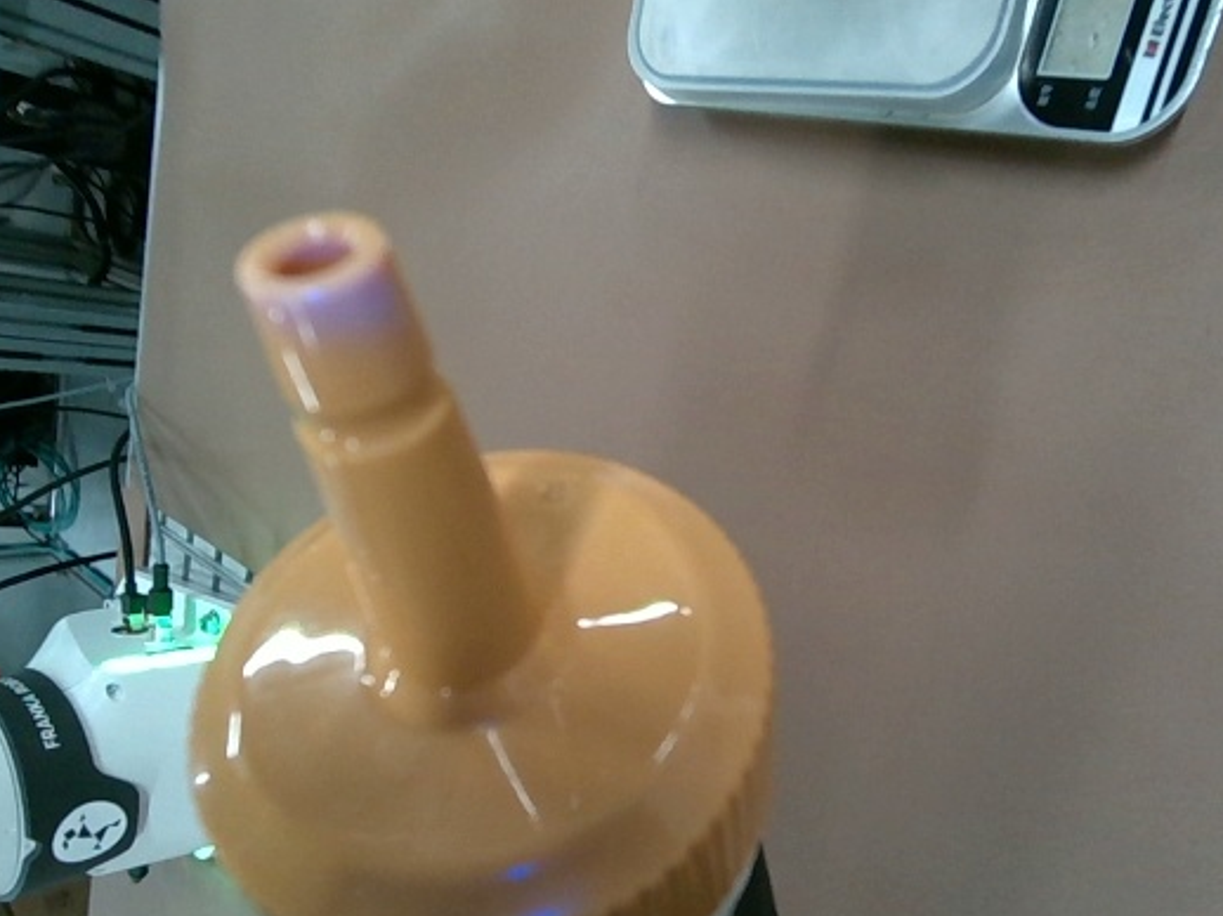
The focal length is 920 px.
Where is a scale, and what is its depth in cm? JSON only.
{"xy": [1075, 62], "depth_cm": 27.4}
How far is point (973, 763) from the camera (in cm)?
32.9
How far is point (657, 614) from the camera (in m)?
0.088
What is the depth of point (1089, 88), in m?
0.272
